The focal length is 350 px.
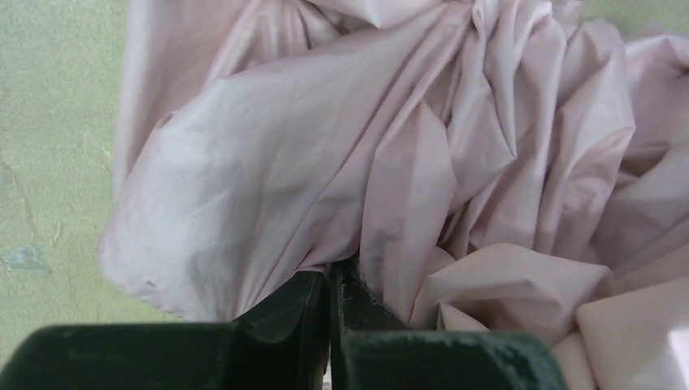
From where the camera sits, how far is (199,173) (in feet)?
0.347

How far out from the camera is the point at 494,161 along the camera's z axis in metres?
0.119

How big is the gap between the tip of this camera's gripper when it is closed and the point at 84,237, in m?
0.108

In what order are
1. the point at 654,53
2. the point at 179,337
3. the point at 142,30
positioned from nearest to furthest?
the point at 179,337
the point at 142,30
the point at 654,53

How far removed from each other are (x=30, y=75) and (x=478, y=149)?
0.152 m

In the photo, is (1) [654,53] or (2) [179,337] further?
(1) [654,53]

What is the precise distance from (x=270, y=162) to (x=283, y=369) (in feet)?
0.244

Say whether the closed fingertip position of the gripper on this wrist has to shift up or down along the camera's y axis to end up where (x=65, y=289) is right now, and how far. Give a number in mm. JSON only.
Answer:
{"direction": "down", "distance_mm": 20}

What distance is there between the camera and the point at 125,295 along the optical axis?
0.174m

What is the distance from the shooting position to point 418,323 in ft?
0.371

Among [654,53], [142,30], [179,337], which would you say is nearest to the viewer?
[179,337]

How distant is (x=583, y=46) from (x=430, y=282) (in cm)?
10.3

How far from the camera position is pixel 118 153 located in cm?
12.3

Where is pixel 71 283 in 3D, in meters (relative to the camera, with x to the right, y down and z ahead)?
(-0.130, 0.041, 0.163)

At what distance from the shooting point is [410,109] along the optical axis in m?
0.113

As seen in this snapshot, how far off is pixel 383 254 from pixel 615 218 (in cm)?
9.7

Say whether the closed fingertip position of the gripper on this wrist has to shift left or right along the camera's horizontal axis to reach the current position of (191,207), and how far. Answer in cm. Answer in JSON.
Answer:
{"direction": "left", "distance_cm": 4.2}

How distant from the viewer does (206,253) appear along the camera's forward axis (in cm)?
11.3

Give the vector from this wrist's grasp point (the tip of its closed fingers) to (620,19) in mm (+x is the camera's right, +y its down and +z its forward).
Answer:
(129, -104, 8)

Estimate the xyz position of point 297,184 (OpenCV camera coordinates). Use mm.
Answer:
(-17, -4, 116)

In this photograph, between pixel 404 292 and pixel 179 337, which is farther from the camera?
pixel 404 292

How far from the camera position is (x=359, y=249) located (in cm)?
12.1

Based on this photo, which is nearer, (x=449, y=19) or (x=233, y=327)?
(x=233, y=327)

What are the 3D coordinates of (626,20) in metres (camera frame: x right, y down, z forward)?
(0.125, -0.079, 0.157)

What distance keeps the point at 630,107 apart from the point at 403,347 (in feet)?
0.460

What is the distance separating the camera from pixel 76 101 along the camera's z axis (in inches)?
4.81

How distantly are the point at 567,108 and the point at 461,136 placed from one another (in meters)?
0.042
